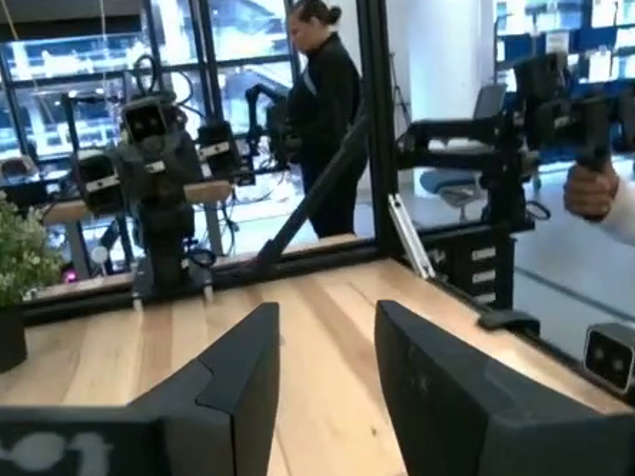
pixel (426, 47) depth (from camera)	375.1 cm
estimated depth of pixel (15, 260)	48.6 cm
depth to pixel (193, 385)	6.5 cm
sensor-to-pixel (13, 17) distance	327.1 cm
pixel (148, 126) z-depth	54.7 cm
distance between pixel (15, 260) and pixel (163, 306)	23.9 cm
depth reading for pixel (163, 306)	68.8 cm
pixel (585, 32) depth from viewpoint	397.0 cm
